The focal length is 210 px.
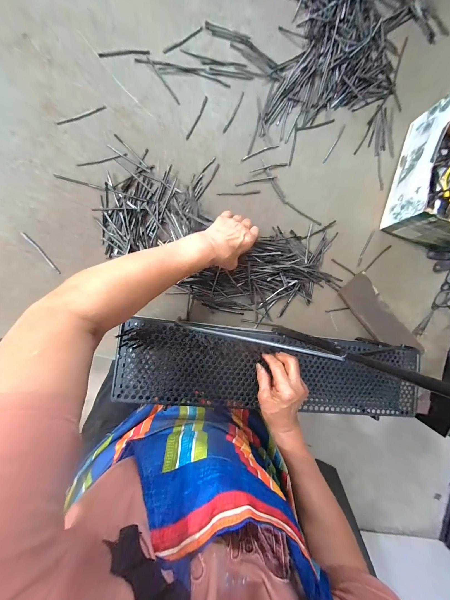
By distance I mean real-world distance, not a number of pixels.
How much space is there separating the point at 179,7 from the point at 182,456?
31.56 inches

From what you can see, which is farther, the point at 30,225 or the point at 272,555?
the point at 30,225

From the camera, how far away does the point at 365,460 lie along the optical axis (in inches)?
43.01

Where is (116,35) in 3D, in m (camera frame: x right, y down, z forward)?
(-0.215, -0.523, 0.421)

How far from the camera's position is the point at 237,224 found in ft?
1.273

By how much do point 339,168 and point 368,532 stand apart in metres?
1.533

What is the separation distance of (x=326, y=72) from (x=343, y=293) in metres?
0.512

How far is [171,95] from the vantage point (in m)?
0.442

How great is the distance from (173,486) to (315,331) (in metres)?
0.404

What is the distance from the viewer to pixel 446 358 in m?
0.536

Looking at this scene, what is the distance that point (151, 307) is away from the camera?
446mm

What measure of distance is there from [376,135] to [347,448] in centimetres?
128.4

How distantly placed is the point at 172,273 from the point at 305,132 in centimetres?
48.5

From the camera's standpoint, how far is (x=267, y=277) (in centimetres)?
46.9

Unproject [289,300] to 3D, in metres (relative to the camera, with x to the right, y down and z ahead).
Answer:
(0.148, 0.000, 0.490)

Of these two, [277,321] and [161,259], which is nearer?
[161,259]

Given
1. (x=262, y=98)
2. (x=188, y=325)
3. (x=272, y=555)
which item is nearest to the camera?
(x=272, y=555)

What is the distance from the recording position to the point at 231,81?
0.462 metres

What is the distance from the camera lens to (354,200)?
51.6 centimetres

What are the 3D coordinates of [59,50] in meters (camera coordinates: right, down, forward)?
(-0.321, -0.484, 0.413)

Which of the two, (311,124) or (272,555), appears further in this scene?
(311,124)

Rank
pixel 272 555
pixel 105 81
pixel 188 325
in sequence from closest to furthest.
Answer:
1. pixel 272 555
2. pixel 188 325
3. pixel 105 81

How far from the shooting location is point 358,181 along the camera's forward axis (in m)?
0.519
